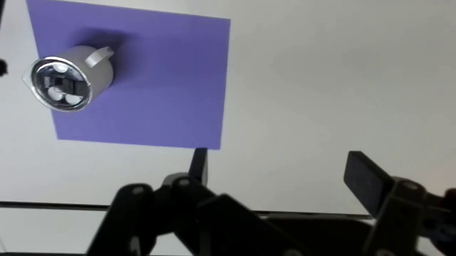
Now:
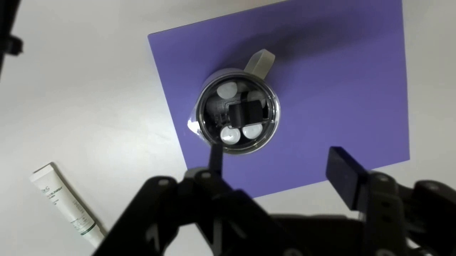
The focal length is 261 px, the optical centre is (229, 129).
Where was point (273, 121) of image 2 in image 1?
[87, 98]
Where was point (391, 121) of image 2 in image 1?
[210, 120]
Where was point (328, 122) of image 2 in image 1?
[163, 107]
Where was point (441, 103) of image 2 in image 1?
[248, 119]
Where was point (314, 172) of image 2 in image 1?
[148, 139]
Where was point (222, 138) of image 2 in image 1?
[48, 95]
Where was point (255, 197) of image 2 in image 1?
[101, 143]
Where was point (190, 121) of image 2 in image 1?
[27, 76]
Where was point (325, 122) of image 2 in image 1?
[161, 106]
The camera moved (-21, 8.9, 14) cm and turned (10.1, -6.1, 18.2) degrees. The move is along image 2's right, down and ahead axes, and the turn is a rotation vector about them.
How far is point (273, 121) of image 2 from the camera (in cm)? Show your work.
Match in image 1: (87, 98)
Lens distortion: small
With the camera's turn undone = (87, 98) rotated by (-10.1, 6.1, -18.2) degrees = (124, 184)
Shift in x = 124 - 273 = -149 px
Pixels from centre = 124 - 229 = -105 px
Depth = (focal length * move right - pixels from centre * move ahead) / shift = (261 * (-21) - (-105) * 14) / (-149) = (-5481 - (-1470)) / (-149) = -4011 / (-149) = 26.9 cm
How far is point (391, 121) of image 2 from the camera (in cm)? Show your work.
Match in image 1: (210, 120)
Lens distortion: small
With the camera's turn undone = (210, 120) rotated by (-10.1, 6.1, -18.2) degrees = (243, 168)
Shift in x = 243 - 391 = -148 px
Pixels from centre = 243 - 229 = 14 px
Depth = (focal length * move right - pixels from centre * move ahead) / shift = (261 * (-21) - 14 * 14) / (-148) = (-5481 - 196) / (-148) = -5677 / (-148) = 38.4 cm
